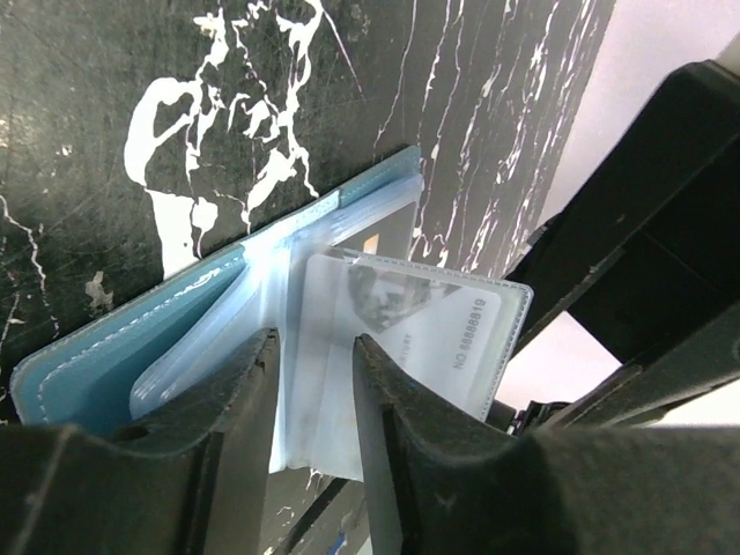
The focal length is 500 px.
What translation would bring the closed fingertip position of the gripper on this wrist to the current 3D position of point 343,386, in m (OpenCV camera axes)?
(0.009, 0.016, 0.013)

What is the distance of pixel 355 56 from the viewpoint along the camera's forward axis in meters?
0.138

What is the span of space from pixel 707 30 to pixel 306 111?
52.3 cm

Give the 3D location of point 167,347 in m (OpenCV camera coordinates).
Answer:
(-0.046, 0.016, 0.109)

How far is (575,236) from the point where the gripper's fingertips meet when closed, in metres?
0.083

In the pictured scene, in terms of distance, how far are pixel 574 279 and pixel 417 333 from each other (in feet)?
0.160

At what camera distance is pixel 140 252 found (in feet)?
0.314

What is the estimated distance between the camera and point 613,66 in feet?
1.726

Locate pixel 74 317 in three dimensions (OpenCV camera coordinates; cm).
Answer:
(-5.5, 0.7, 8.7)

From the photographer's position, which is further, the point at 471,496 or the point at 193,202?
the point at 193,202

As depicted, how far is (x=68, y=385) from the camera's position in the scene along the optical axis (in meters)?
0.087

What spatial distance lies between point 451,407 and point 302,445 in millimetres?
99

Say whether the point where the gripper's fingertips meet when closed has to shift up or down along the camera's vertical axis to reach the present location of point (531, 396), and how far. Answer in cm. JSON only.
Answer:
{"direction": "down", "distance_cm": 15.1}

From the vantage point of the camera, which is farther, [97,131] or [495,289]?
[495,289]

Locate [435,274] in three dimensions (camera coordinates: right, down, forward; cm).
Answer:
(1.7, -0.1, 13.9)

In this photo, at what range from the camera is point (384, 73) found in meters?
0.155

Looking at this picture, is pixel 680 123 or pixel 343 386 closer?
pixel 680 123

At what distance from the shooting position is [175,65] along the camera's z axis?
87mm

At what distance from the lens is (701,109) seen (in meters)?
0.133

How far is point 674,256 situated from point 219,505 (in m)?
0.156

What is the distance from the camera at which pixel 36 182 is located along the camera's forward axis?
0.072m

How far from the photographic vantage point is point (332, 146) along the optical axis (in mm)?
145

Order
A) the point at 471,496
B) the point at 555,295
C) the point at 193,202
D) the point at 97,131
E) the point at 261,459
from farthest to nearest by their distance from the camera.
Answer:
1. the point at 555,295
2. the point at 261,459
3. the point at 193,202
4. the point at 97,131
5. the point at 471,496

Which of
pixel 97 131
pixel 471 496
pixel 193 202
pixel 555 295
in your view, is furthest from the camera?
pixel 555 295

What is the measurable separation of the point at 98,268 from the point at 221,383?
3.2cm

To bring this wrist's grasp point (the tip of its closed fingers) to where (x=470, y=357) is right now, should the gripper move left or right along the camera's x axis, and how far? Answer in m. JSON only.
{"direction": "right", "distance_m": 0.046}

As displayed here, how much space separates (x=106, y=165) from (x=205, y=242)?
3.2cm
